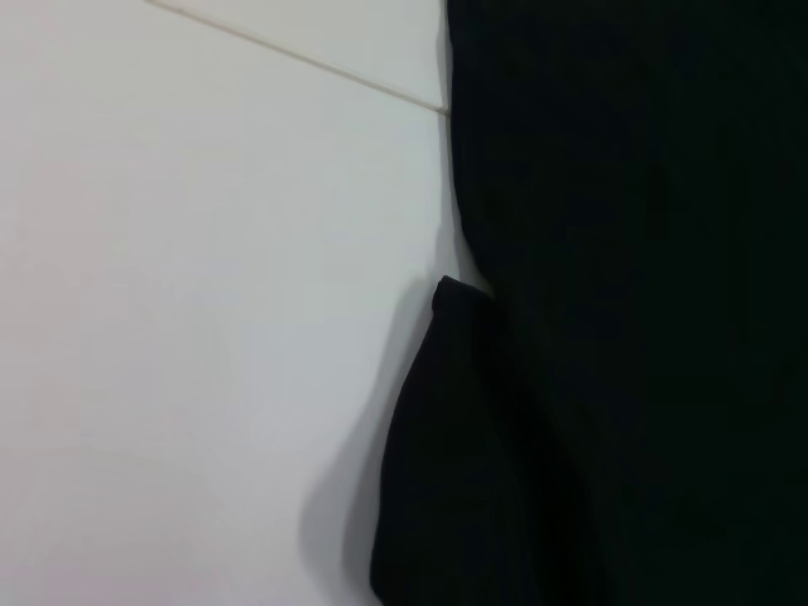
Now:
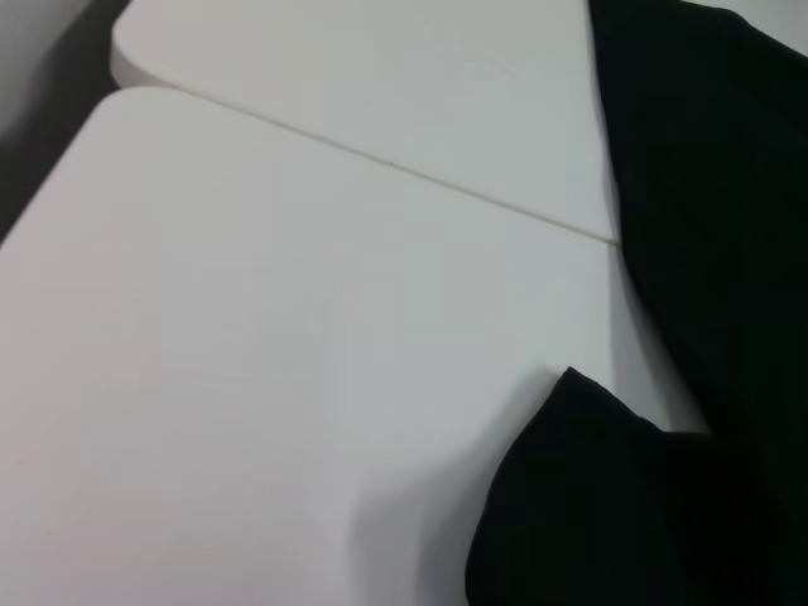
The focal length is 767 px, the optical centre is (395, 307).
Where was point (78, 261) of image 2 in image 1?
out of view
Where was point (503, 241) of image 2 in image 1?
[317, 107]
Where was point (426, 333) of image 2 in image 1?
[213, 206]
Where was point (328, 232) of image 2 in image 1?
[98, 89]
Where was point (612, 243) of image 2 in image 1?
[442, 111]
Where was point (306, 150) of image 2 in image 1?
out of view
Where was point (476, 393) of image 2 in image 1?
[270, 271]
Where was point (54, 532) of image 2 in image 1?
out of view
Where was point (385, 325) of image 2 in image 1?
[163, 196]
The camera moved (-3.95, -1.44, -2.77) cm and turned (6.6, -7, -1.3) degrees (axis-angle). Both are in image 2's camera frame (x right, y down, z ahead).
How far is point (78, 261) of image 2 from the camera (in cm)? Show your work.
Same point in image 1: out of view, so can't triangulate
Depth by eye ≈ 26.0 cm
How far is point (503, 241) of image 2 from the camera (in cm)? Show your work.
Same point in image 1: (317, 107)
Lens distortion: small
Corrected for the turn = (317, 107) rotated by (-6.6, 7, 1.3) degrees = (415, 199)
Parallax in x = 415 − 503 = -88 px
Pixels from centre = 415 − 395 = 20 px
Depth = (focal length × move right − pixels from centre × move ahead) / parallax = (767 × (-3.95) − 20 × (-2.77)) / (-88) = (-3029.65 − (-55.4)) / (-88) = -2974.25 / (-88) = 33.8 cm
